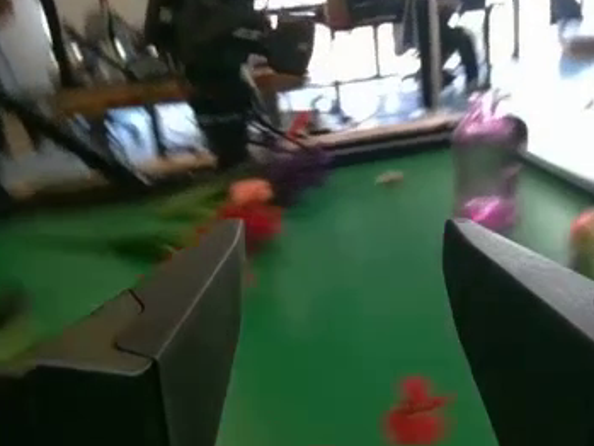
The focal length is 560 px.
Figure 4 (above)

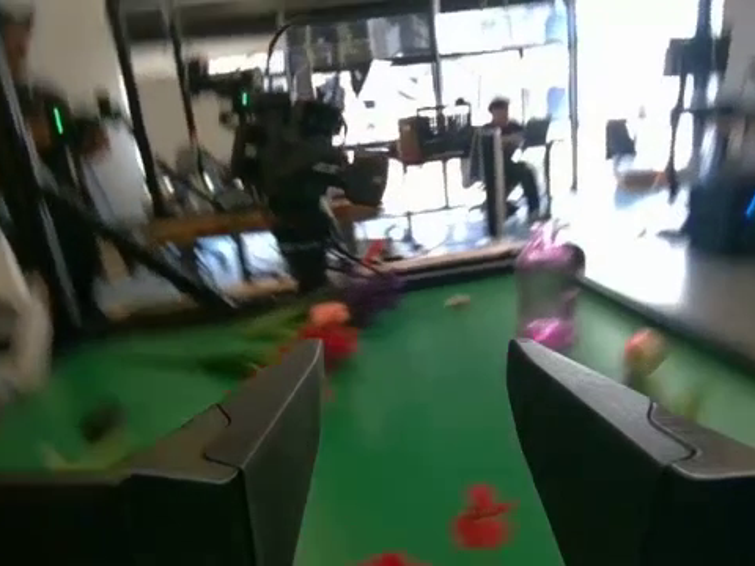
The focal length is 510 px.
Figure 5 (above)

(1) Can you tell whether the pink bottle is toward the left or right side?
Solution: right
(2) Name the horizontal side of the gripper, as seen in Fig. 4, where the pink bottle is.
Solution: right
